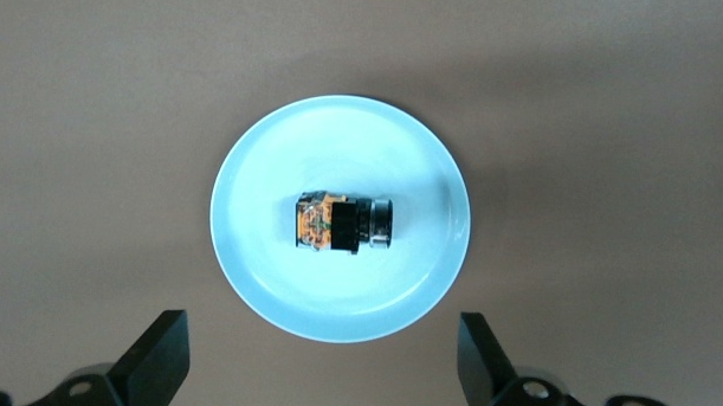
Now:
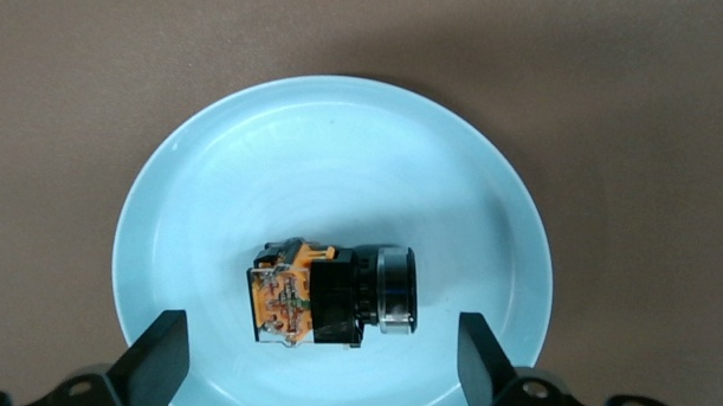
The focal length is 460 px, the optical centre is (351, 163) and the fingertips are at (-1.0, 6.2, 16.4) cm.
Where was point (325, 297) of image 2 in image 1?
[340, 222]
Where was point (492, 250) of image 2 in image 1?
[438, 206]
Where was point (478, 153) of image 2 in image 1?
[434, 148]
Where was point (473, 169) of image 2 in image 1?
[430, 157]
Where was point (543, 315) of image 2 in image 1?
[463, 246]
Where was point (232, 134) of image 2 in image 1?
[289, 125]
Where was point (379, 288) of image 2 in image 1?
[371, 220]
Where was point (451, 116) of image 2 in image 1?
[419, 125]
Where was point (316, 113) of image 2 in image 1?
[341, 116]
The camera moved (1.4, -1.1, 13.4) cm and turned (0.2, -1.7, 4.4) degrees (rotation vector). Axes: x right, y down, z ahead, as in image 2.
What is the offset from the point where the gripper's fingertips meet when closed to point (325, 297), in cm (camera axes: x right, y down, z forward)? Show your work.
In image 1: (340, 222)
Lens distortion: small
Without the rotation = (340, 222) rotated by (-0.2, 1.7, -4.4) degrees = (358, 224)
Shift in y = 224 - 297 = -73 px
Pixels from centre = 224 - 163 = 61 px
Depth = (focal length * move down - pixels from centre * move ahead) / shift = (460 * (-1.1) - 61 * 13.4) / (-73) = (-506 - 817.4) / (-73) = -1323.4 / (-73) = 18.1 cm
Right of the camera = (x - centre x) * depth / focal length = (325 - 351) * 18.1 / 460 = -1.0 cm
Down from the camera = (y - centre y) * depth / focal length = (297 - 163) * 18.1 / 460 = 5.3 cm
From the fingertips = (right, down, depth) - fingertips = (-1.0, 5.3, 18.1) - (-1.0, 6.2, 16.4) = (0.0, -0.9, 1.7) cm
Would closing now pinch that exact spot? no
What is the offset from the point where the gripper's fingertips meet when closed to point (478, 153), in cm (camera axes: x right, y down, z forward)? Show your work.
In image 1: (434, 148)
Lens distortion: small, but there's too little parallax to triangulate reliably
Depth ~ 18.1 cm
Right of the camera = (x - centre x) * depth / focal length = (478 - 351) * 18.1 / 460 = 5.0 cm
Down from the camera = (y - centre y) * depth / focal length = (153 - 163) * 18.1 / 460 = -0.4 cm
From the fingertips = (right, down, depth) - fingertips = (5.0, -0.4, 18.1) - (-1.0, 6.2, 16.4) = (6.0, -6.6, 1.7) cm
Would closing now pinch that exact spot? no
